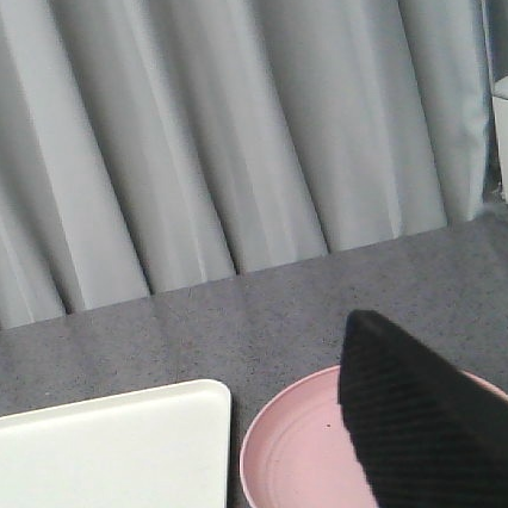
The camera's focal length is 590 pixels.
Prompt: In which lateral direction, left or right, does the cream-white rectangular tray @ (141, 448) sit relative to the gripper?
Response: Left.

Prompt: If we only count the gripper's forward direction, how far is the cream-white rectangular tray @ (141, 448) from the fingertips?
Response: 30.9 centimetres.

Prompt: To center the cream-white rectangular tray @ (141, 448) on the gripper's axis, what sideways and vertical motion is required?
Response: Left by 2.0 centimetres; down by 31.9 centimetres.

